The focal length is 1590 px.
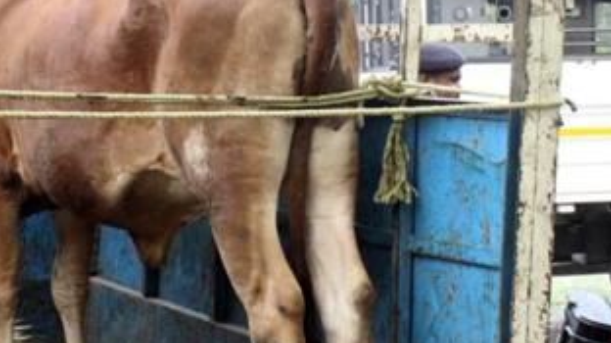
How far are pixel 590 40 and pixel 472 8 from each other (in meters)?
0.95

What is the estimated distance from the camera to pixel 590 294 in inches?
246

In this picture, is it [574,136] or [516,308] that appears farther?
[574,136]

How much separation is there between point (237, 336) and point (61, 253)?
3.09 ft

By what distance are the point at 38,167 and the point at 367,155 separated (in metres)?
1.08

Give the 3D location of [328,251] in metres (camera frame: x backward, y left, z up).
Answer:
(-4.67, -0.07, -0.24)

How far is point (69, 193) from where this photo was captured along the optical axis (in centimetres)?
502

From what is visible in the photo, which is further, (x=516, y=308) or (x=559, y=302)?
(x=559, y=302)

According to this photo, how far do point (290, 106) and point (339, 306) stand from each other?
64 cm

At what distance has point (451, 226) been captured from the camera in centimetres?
446

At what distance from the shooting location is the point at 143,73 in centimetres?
466

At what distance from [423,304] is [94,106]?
1140mm

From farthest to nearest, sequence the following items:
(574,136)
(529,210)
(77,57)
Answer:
(574,136), (77,57), (529,210)

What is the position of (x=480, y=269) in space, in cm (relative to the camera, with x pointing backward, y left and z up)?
(-430, -47, -26)

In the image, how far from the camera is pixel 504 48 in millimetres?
12348

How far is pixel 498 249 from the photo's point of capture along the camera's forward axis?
13.8ft

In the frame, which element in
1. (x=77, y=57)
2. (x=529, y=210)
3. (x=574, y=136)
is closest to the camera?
(x=529, y=210)

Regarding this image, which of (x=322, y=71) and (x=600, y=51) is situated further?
(x=600, y=51)

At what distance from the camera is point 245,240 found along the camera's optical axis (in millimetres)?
4332

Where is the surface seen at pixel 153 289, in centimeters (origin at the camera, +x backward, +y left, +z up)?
(-608, 58, -45)

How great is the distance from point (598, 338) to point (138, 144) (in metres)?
2.20

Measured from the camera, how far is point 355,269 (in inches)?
183

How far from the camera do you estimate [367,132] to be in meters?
4.85
